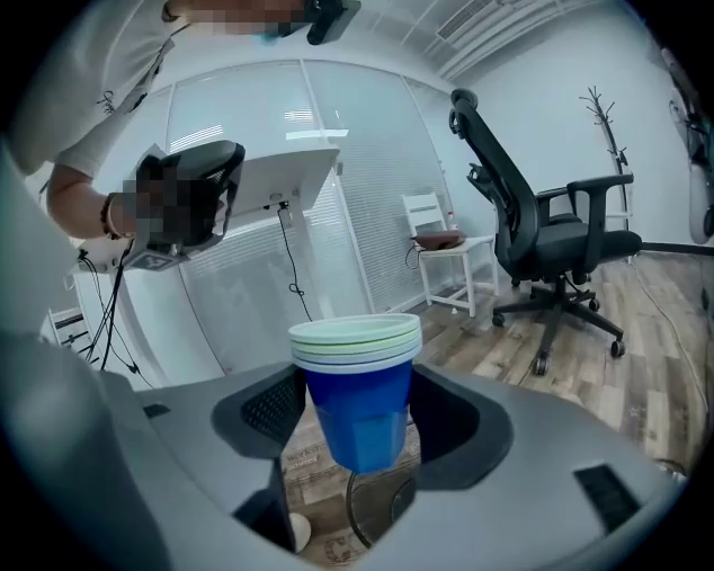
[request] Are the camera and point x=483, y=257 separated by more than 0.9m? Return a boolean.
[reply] True
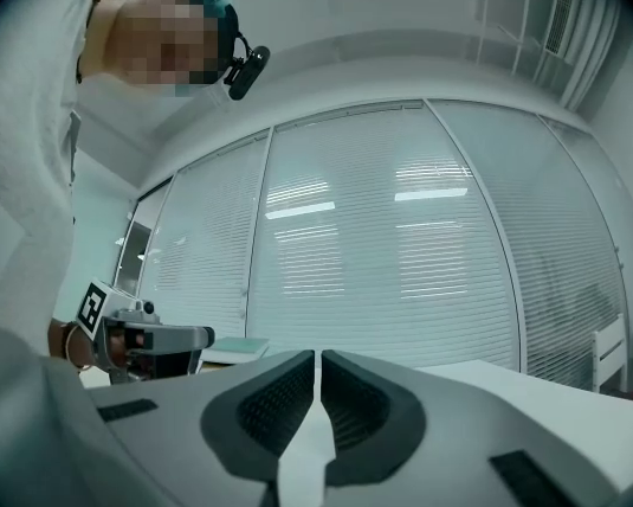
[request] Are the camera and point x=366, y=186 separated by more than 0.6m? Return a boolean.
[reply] True
